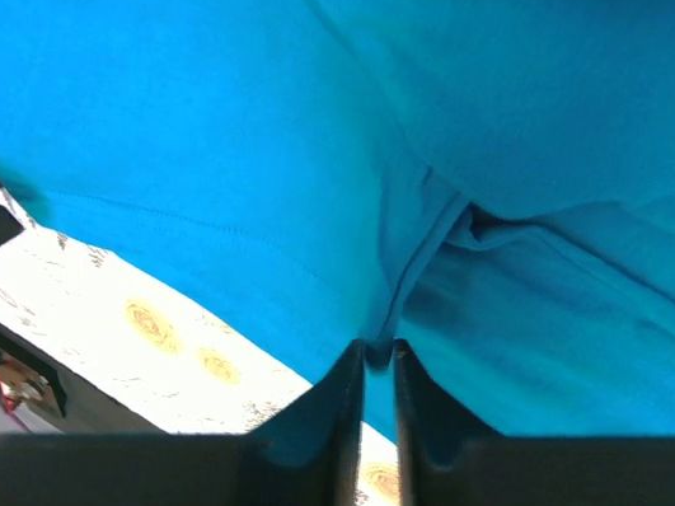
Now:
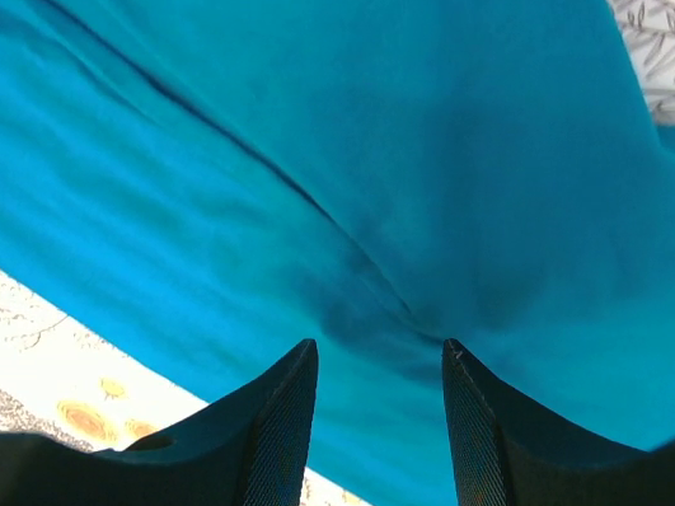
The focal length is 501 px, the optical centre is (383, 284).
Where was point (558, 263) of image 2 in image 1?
out of view
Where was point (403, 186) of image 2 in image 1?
out of view
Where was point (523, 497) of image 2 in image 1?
on the gripper
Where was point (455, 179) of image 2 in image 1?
out of view
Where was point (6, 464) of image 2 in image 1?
on the gripper
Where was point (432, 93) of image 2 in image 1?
out of view
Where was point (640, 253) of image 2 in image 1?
out of view
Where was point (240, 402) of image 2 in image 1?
on the gripper
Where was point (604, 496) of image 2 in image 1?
on the gripper
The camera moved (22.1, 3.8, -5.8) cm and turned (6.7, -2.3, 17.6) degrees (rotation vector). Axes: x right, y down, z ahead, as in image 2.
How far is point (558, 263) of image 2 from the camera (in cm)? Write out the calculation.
Match in image 1: out of view, so can't triangulate
Depth: about 12.9 cm
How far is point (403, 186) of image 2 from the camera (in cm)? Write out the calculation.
Match in image 1: out of view, so can't triangulate
Depth: about 12.9 cm
